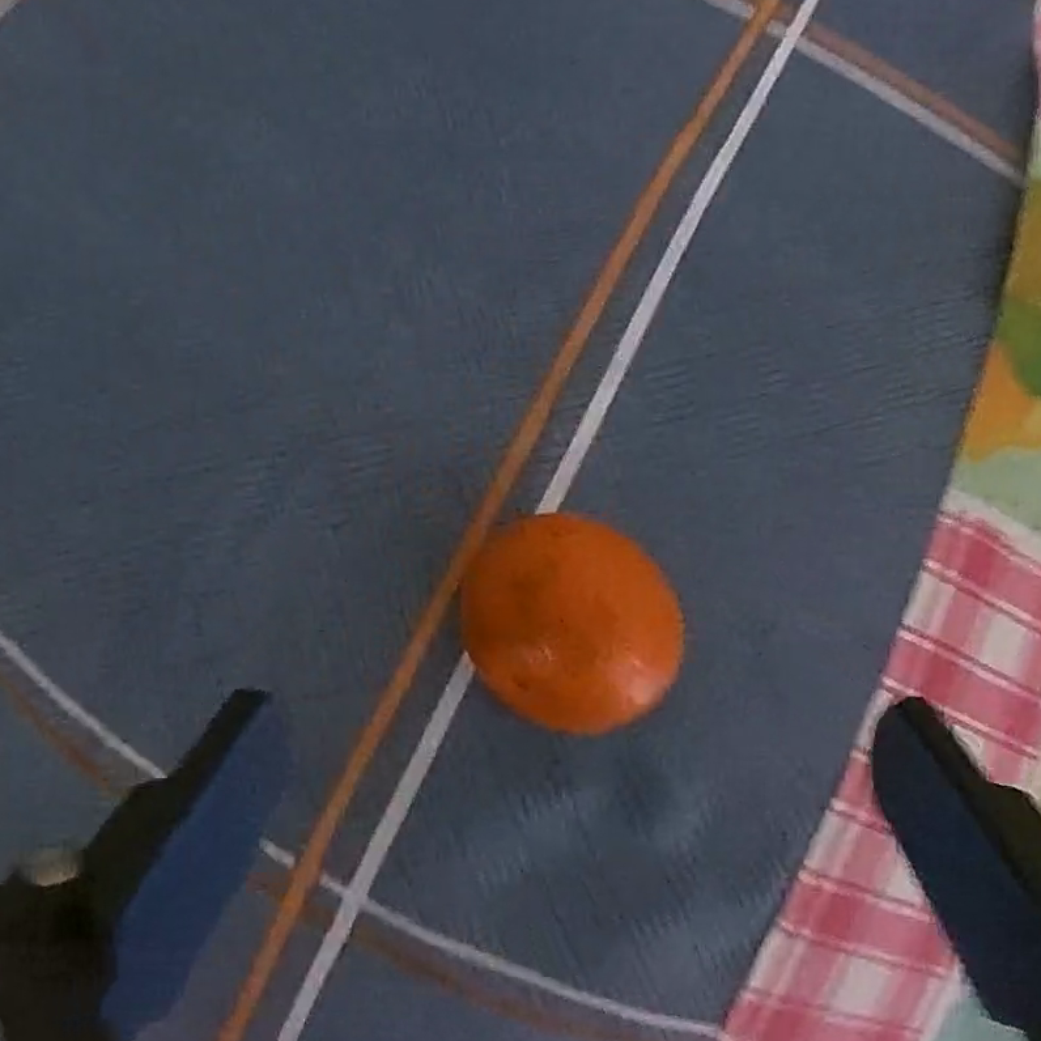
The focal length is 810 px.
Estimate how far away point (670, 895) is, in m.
0.133
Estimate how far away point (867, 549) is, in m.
0.154
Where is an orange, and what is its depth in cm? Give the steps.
Pixel: (570, 624)
Endpoints: (473, 555), (666, 693)
Apparent span = sqrt((666 - 473)**2 + (693 - 555)**2) = 237 px
Actual span ~ 3.5 cm
Distance from the camera = focal length * actual span / apparent span = 810 * 3.5 / 237 = 12.0 cm
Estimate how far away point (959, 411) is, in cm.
16.5
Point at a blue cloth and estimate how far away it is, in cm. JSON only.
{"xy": [247, 236], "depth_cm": 14.9}
